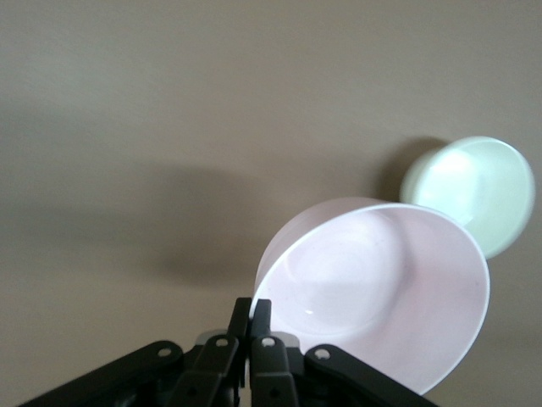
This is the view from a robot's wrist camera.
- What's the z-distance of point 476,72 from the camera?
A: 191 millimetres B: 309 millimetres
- B
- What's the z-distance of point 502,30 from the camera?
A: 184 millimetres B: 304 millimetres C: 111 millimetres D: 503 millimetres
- B
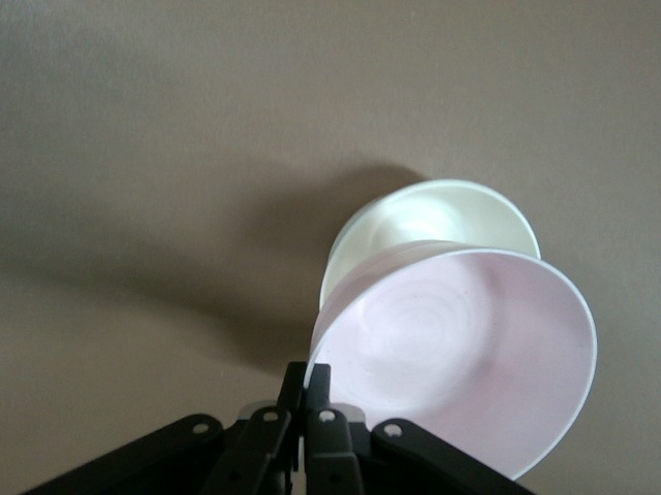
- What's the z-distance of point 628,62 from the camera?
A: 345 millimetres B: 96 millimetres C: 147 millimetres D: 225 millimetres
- D
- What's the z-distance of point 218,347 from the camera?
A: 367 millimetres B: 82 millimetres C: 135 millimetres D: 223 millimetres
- D
